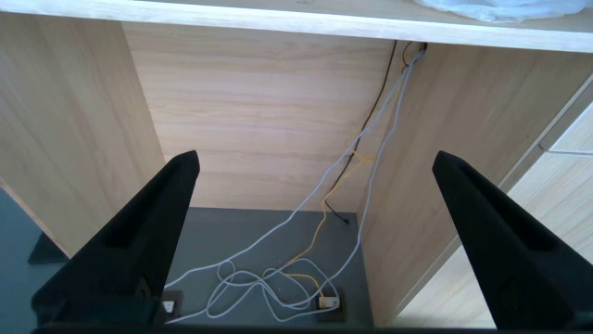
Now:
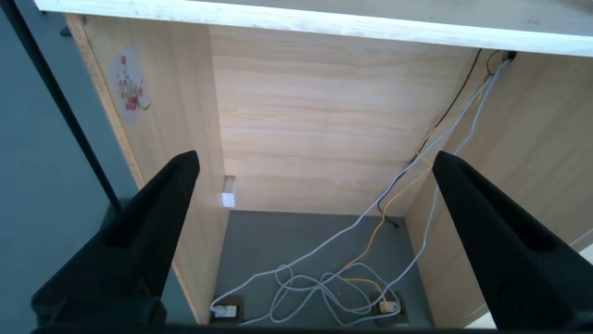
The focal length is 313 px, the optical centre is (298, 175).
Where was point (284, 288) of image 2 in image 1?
[224, 283]
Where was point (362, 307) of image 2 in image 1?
[300, 302]
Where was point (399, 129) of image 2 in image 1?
[332, 123]
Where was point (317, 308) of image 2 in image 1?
[254, 303]
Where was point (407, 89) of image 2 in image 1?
[331, 82]
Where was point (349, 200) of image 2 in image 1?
[298, 196]
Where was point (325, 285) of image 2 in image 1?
[265, 280]
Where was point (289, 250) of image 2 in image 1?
[235, 245]
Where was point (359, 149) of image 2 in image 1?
[297, 144]
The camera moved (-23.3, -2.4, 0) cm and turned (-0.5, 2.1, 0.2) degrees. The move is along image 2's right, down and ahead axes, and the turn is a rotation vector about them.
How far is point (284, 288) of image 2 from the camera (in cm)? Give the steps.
Same point in image 1: (224, 283)
Lens distortion: small
Corrected for the turn = (224, 283) rotated by (0.5, -2.1, -0.2) degrees = (212, 281)
Parallax in x = 212 - 284 = -72 px
Pixels from centre = 212 - 298 = -86 px
Depth = (focal length · move right - pixels from centre · move ahead) / parallax = (313 · (-23.3) - (-86) · 0) / (-72) = (-7292.9 - 0) / (-72) = -7292.9 / (-72) = 101.3 cm
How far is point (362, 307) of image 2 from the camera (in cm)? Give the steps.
Same point in image 1: (300, 302)
Lens distortion: small
Corrected for the turn = (300, 302) rotated by (0.5, -2.1, -0.2) degrees = (289, 299)
Parallax in x = 289 - 362 = -73 px
Pixels from centre = 289 - 298 = -9 px
Depth = (focal length · move right - pixels from centre · move ahead) / parallax = (313 · (-23.3) - (-9) · 0) / (-73) = (-7292.9 - 0) / (-73) = -7292.9 / (-73) = 99.9 cm
